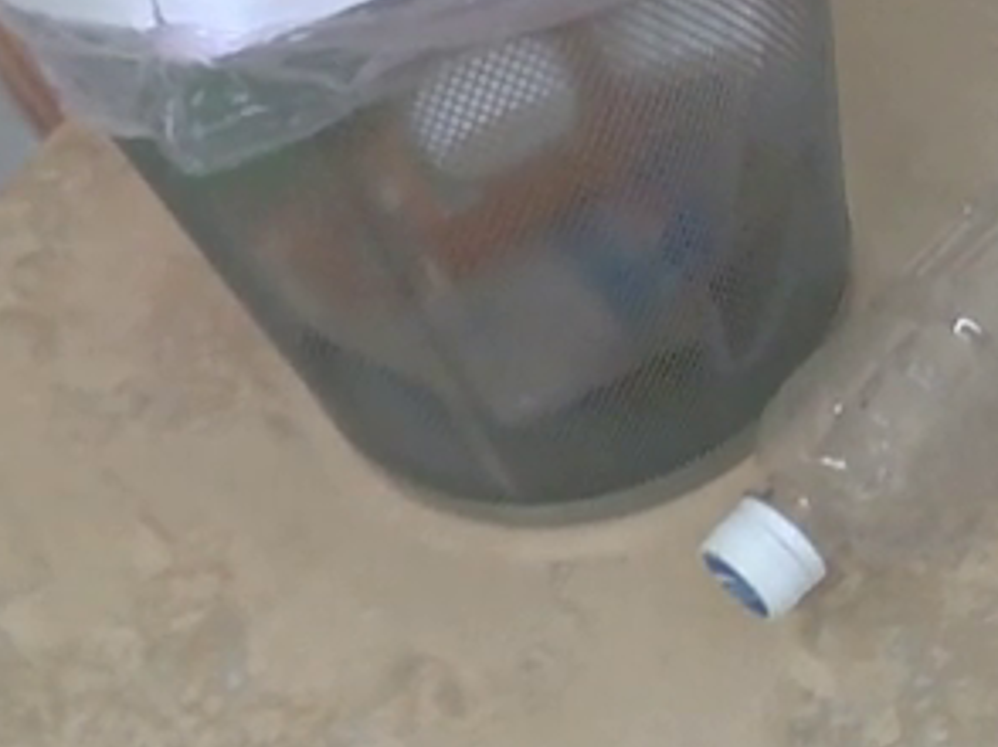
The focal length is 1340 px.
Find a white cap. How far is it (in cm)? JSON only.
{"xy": [762, 555], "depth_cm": 38.3}
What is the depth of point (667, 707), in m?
0.407
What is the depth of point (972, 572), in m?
0.401
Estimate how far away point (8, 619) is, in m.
0.528
